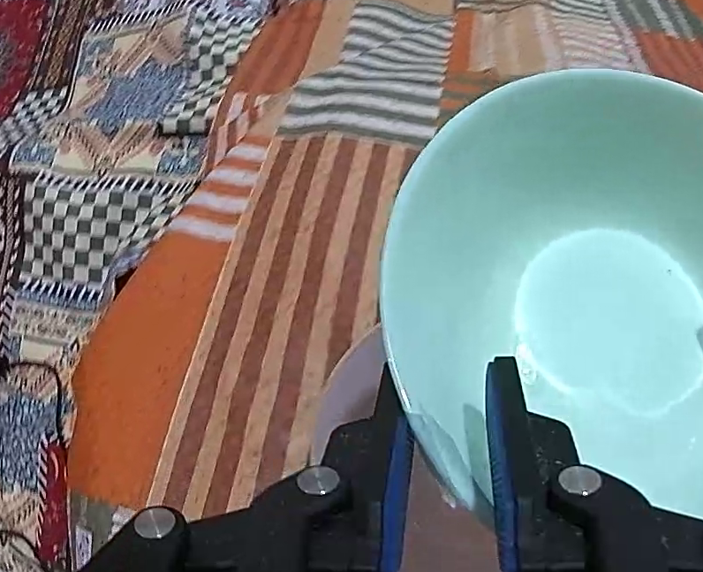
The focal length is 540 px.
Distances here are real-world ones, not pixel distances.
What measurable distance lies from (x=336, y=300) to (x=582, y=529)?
0.845 ft

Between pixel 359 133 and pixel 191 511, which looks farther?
pixel 359 133

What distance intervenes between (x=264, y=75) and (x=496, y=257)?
1.432 feet

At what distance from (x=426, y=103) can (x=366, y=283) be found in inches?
7.05

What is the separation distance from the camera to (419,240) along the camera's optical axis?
0.404 ft

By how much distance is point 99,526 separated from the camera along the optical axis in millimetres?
246

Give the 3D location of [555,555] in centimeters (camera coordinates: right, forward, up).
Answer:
(2.6, 6.5, -3.8)

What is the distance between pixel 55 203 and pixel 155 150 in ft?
0.381

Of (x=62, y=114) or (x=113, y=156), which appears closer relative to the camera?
(x=113, y=156)

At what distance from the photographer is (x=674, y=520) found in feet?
0.215

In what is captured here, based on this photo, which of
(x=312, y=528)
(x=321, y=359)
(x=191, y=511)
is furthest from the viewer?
(x=321, y=359)

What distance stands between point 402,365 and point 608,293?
0.084 meters

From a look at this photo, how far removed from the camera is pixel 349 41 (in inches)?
21.12

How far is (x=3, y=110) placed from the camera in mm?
577

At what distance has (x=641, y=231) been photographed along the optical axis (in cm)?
15.5

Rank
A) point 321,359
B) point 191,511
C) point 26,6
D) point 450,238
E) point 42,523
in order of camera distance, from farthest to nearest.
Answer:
1. point 26,6
2. point 42,523
3. point 321,359
4. point 191,511
5. point 450,238

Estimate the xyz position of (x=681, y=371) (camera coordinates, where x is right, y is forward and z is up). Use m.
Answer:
(0.101, 0.145, -0.029)

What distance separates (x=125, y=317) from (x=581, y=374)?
274 millimetres

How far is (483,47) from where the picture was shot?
0.493 meters

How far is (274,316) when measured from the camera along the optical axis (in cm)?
32.0

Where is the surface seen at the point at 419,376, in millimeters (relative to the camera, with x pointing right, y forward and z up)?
(13, 110, -18)

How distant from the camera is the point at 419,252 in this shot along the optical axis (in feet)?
0.404

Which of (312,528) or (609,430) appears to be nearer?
(312,528)
